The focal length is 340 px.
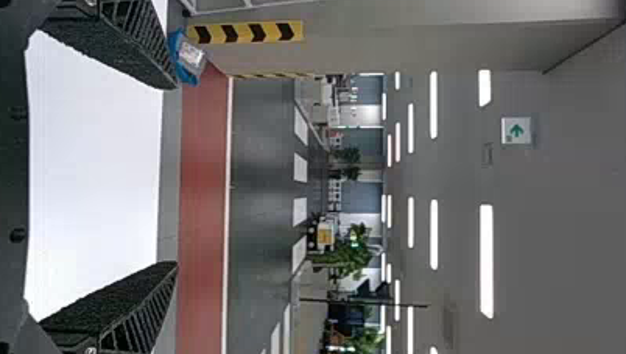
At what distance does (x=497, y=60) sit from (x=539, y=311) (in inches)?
82.90

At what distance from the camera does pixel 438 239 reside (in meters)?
6.089

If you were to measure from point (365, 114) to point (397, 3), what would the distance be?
963.6 cm

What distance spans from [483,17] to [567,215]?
62.07 inches

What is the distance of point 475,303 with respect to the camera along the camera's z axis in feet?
14.042

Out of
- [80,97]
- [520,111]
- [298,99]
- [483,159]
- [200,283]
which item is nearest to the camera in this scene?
[80,97]

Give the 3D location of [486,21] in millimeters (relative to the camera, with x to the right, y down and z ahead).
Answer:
(1061, -952, 2043)

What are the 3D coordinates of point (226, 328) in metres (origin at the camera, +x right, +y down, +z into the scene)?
(-0.803, 1.404, 3.139)

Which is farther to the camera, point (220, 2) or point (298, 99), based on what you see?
point (298, 99)

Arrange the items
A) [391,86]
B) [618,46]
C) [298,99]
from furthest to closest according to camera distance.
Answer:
1. [391,86]
2. [298,99]
3. [618,46]

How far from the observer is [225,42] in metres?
2.307

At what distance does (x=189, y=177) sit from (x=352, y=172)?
10.019m

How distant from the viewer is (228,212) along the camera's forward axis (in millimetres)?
3181

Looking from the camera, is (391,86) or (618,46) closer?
(618,46)

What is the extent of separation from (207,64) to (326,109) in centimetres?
633.1

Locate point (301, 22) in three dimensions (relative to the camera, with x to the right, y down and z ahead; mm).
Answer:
(-76, -1004, 2182)

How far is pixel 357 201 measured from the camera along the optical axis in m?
12.033

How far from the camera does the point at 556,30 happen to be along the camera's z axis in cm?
210.6

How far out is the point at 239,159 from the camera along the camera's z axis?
11.411ft

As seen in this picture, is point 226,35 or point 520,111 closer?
point 226,35

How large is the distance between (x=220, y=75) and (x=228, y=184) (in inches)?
38.96

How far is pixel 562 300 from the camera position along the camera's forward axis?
2.545 m

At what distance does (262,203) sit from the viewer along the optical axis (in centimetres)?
437.9
